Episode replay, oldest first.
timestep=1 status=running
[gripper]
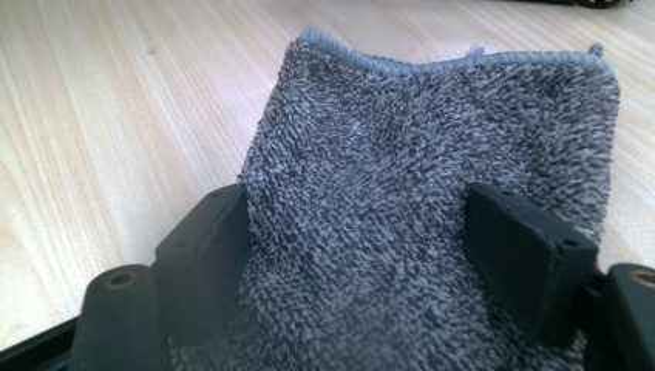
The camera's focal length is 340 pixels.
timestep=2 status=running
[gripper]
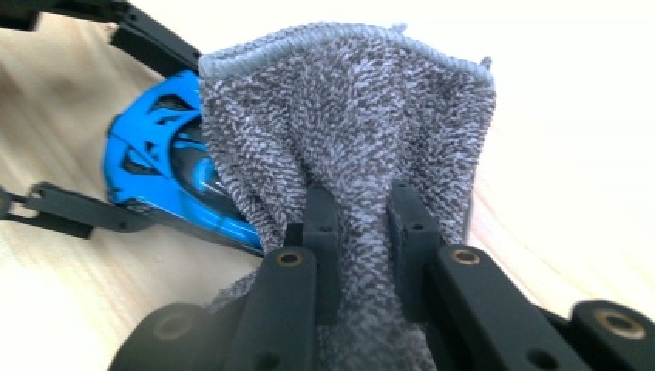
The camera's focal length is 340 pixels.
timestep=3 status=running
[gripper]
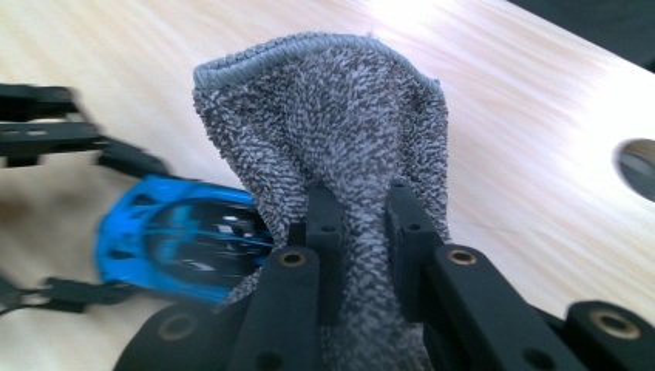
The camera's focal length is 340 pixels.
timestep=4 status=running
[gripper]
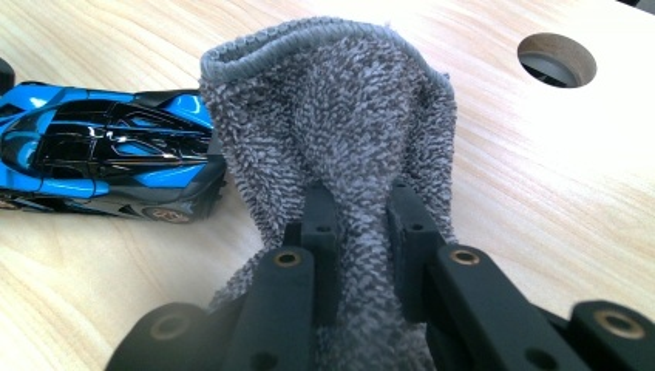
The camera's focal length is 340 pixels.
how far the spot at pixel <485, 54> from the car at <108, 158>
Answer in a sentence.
The distance is about 22.8 centimeters.
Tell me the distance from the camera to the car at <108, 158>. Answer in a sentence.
It's roughly 15.1 centimeters from the lens.
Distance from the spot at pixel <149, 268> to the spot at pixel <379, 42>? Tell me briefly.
Around 14.2 centimeters, point to point.
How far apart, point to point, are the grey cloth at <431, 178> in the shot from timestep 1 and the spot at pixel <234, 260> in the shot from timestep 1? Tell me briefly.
About 5.4 centimeters, straight-line.
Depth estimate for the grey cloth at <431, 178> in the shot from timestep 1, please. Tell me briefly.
Approximately 8.9 centimeters.
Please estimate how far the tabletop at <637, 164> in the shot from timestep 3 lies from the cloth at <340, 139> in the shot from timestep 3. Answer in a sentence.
They're about 24.1 centimeters apart.
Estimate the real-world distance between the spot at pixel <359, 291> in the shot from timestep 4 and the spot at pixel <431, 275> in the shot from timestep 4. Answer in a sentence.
The distance is about 1.8 centimeters.
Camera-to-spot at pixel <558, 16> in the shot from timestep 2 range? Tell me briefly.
20.7 centimeters or so.
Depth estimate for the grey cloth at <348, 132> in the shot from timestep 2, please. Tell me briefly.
Close to 9.2 centimeters.
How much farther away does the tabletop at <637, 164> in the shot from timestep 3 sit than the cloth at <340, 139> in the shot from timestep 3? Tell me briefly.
Roughly 12.9 centimeters.
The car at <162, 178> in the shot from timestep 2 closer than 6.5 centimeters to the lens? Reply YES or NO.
NO
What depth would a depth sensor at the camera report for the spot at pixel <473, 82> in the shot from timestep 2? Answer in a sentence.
It's about 9.8 centimeters away.
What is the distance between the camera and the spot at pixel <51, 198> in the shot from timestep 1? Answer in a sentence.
The depth is 12.9 centimeters.
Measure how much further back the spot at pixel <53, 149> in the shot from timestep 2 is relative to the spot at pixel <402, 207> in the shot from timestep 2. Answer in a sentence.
It's 7.1 centimeters farther away.
